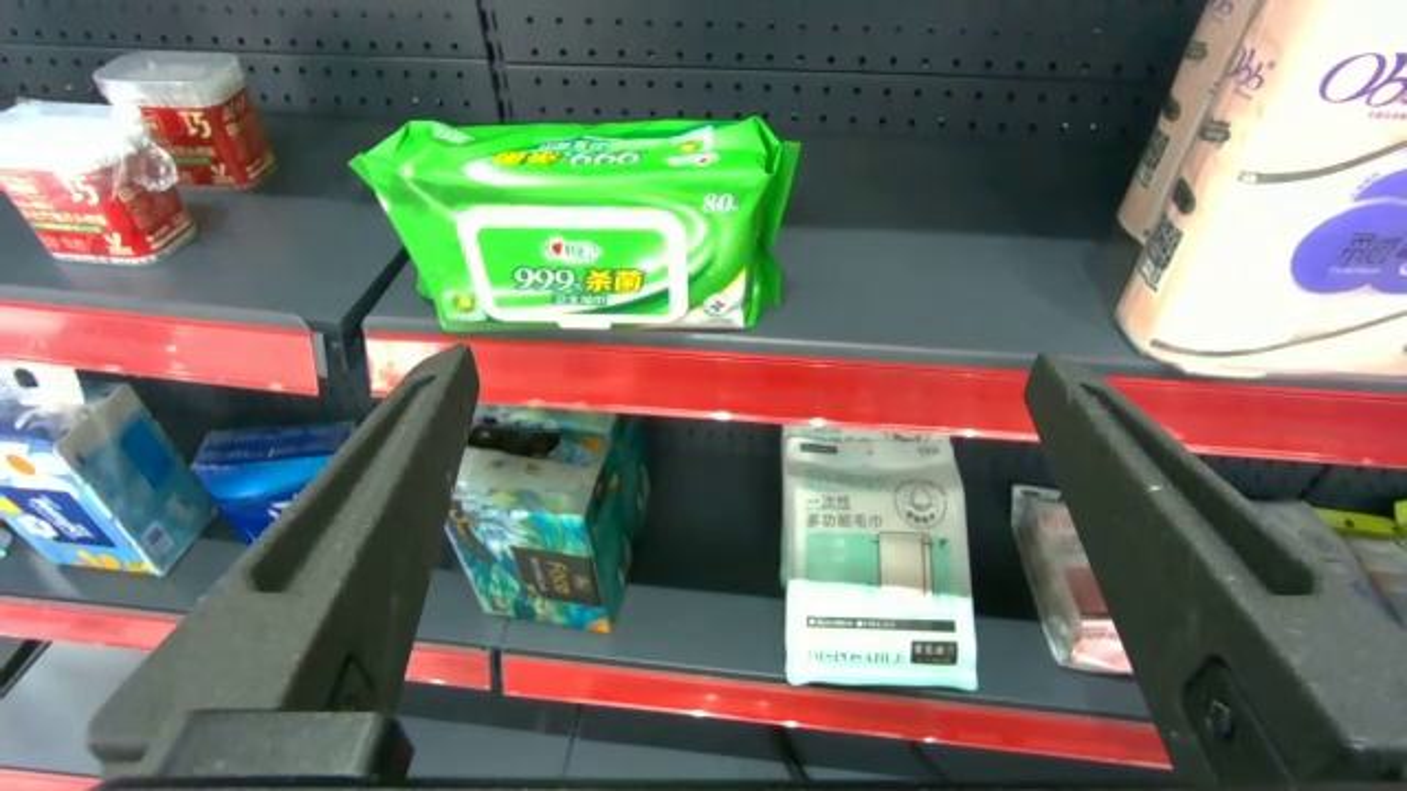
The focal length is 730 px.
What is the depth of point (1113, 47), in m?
0.536
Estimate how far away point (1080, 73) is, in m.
0.550
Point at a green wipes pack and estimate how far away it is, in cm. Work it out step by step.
Location: (577, 220)
Edges: (395, 227), (780, 222)
Span in the image = √((780 − 395)² + (227 − 222)²) = 385 px
Real span ≈ 19.5 cm
Depth = focal length × real span ÷ span in the image = 730 × 19.5 ÷ 385 = 37.0 cm
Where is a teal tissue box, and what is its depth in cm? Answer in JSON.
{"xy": [539, 517], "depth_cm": 56.8}
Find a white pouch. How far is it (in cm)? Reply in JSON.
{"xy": [882, 548], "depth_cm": 67.8}
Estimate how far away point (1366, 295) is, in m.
0.347
